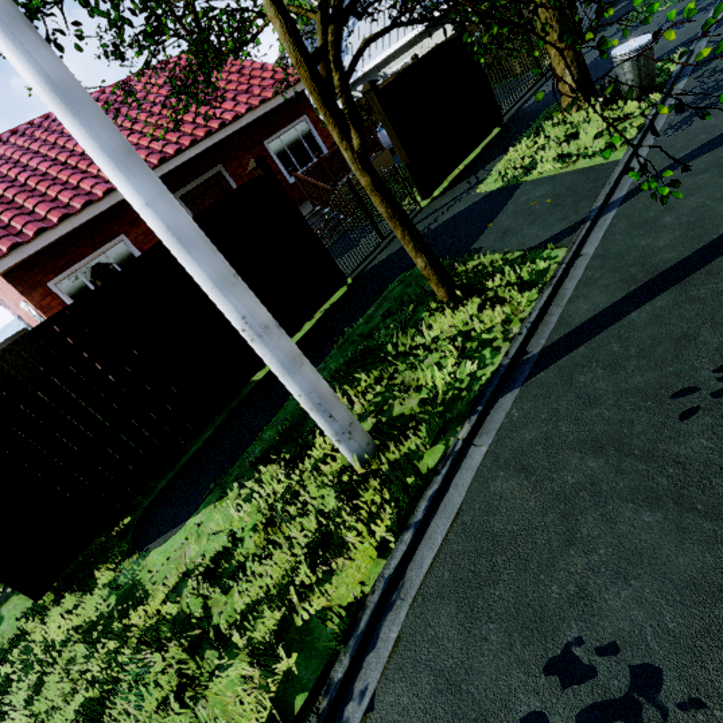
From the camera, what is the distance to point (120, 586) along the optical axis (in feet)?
16.1

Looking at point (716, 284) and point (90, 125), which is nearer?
point (90, 125)

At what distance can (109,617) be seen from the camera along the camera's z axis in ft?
15.4

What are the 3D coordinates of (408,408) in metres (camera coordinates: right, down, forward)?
(0.50, 0.48, 4.49)

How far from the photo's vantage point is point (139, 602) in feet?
15.0

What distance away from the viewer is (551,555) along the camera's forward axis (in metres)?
2.69

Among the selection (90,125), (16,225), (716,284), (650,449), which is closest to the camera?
(90,125)

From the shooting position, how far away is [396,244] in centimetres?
839

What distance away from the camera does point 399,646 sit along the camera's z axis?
2843 mm

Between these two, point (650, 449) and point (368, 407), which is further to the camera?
point (368, 407)

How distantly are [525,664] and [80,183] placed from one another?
1226 cm

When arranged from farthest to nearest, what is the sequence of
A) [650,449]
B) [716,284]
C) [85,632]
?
[85,632]
[716,284]
[650,449]

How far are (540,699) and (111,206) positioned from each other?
460 inches

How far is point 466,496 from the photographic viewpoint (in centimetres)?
338

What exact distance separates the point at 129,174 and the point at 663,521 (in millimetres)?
3810

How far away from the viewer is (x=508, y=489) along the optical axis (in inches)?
126

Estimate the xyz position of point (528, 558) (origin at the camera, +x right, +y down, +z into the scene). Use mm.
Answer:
(1056, 1227, 2754)

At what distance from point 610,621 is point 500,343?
8.86ft

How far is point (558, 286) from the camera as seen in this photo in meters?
4.71

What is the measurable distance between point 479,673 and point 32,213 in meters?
11.9

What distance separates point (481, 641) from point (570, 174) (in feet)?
21.9

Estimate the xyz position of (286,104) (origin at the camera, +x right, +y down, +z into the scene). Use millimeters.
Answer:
(-2353, -8119, 13172)

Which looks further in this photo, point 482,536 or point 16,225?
point 16,225
